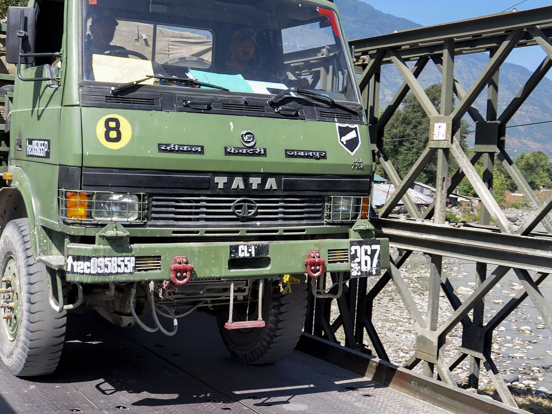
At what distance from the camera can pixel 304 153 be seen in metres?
5.38

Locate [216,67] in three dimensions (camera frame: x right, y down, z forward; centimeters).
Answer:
(-44, -103, 551)

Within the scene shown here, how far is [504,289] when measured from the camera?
23.0 meters

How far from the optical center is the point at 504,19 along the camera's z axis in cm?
587

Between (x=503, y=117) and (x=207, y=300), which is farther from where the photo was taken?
(x=503, y=117)

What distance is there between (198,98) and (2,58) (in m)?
2.74

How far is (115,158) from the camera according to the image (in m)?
4.80

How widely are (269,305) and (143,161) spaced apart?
2.01m

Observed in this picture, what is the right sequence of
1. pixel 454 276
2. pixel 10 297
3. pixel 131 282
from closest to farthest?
pixel 131 282 < pixel 10 297 < pixel 454 276

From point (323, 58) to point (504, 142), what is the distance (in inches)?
89.5

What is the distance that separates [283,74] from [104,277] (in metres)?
2.12

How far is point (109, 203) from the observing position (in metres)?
4.84

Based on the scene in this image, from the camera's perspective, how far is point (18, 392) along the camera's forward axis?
5.55 metres

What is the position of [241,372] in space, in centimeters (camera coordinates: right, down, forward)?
(-30, 141, 647)

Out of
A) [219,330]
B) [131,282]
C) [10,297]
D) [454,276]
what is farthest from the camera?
[454,276]

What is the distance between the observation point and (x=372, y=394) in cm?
609

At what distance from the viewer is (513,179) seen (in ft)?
22.8

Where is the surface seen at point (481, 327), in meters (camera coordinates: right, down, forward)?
(1.84, 1.08, 6.82)

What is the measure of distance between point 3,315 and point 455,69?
534cm

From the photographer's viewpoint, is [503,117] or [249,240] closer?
[249,240]

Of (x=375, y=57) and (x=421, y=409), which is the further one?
(x=375, y=57)

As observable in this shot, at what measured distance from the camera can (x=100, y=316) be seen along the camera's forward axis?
8188 mm

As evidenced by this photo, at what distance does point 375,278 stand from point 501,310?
25.1 feet
